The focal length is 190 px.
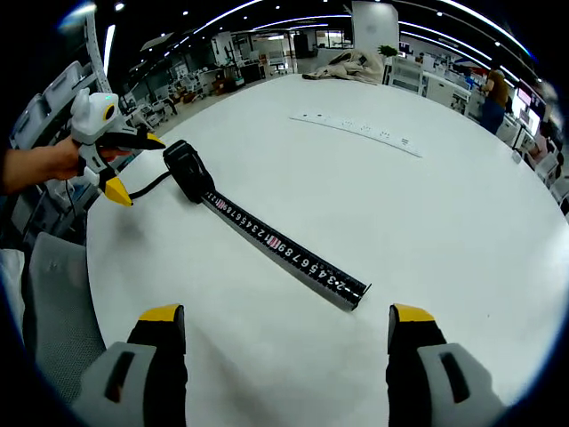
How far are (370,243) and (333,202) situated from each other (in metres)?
0.070

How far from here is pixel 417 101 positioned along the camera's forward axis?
479 mm

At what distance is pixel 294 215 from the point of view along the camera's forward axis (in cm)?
22.5

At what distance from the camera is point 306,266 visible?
174 millimetres

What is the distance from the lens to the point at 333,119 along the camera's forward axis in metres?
0.374

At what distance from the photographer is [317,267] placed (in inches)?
6.73

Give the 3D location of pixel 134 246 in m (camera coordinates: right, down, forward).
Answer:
(-0.250, 0.045, 0.231)

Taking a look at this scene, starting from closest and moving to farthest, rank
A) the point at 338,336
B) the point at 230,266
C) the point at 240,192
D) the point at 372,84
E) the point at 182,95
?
the point at 338,336 < the point at 230,266 < the point at 240,192 < the point at 372,84 < the point at 182,95

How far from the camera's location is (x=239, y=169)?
298 mm

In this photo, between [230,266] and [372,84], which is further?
[372,84]

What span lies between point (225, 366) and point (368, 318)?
14.2 cm

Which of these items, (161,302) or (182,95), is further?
(182,95)

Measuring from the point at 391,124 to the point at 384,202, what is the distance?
0.871ft

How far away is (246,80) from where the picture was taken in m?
3.807

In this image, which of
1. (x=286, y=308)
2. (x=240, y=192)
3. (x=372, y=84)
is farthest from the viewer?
(x=372, y=84)

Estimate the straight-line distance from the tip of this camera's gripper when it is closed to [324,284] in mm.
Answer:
46

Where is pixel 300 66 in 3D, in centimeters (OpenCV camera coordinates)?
(38.1, -445.1, 413.9)

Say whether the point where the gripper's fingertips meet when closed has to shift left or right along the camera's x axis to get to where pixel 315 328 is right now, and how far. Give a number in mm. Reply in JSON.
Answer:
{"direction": "right", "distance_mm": 20}

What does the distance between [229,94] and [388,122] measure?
4.268 meters

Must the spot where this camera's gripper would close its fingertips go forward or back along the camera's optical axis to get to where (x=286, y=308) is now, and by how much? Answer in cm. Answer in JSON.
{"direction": "forward", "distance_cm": 3.6}

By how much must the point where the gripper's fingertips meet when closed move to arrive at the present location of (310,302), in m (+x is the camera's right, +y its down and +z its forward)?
(0.017, 0.015, 0.037)

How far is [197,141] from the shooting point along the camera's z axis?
404mm

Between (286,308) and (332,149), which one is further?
(332,149)

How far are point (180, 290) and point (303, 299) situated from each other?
0.458 ft

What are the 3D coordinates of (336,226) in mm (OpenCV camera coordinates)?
(55, 8, 208)

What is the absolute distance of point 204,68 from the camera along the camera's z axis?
347.4 cm

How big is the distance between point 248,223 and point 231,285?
0.073 meters
